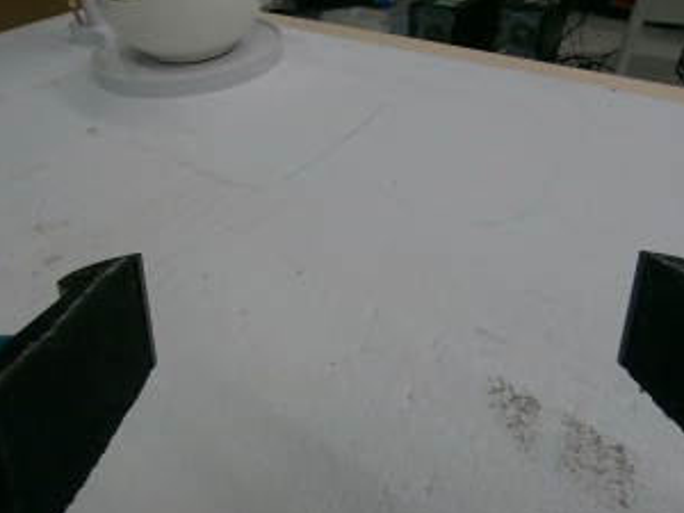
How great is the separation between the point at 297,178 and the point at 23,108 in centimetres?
25.6

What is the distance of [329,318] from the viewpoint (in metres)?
0.211

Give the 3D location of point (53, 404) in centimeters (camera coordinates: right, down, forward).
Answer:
(-3.8, 2.0, 6.5)

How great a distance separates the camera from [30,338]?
0.064m

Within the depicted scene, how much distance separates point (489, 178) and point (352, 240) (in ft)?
0.309

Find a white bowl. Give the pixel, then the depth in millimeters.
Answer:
(181, 14), 358 millimeters

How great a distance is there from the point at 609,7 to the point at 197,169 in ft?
9.083

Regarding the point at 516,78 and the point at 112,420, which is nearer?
the point at 112,420

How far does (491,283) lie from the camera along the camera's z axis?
0.222 metres

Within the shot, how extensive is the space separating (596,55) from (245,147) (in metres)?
2.074

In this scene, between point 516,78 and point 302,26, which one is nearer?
point 516,78

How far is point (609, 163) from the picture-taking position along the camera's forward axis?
29.1cm

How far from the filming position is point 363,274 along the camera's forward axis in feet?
0.752

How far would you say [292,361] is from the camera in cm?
19.5

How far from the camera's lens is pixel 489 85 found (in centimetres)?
37.9

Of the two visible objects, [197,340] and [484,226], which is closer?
[197,340]

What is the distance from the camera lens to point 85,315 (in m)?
0.073

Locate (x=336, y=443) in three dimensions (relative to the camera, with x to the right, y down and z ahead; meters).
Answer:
(-0.002, 0.064, 0.169)
